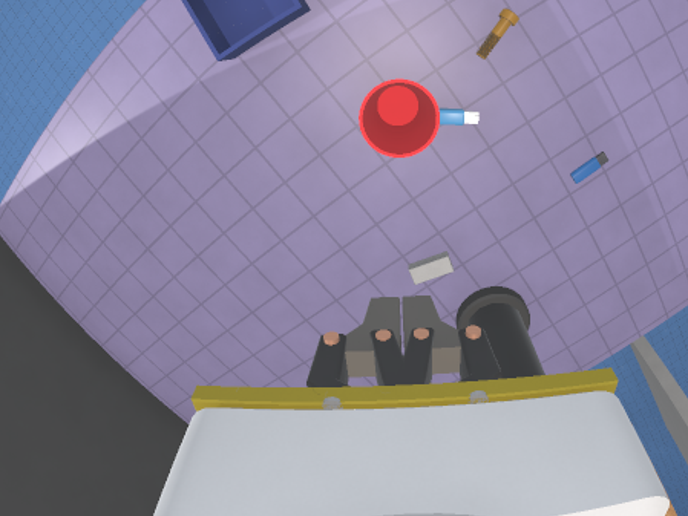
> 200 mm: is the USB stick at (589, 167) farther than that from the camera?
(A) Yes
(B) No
A
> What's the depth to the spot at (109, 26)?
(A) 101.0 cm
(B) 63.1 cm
A
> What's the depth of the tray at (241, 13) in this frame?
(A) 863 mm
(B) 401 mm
B
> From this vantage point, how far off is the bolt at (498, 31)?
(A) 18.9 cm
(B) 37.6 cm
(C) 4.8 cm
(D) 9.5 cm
B
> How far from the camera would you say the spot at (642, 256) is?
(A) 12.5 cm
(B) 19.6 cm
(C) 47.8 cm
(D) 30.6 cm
C
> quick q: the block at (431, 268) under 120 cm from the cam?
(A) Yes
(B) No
A
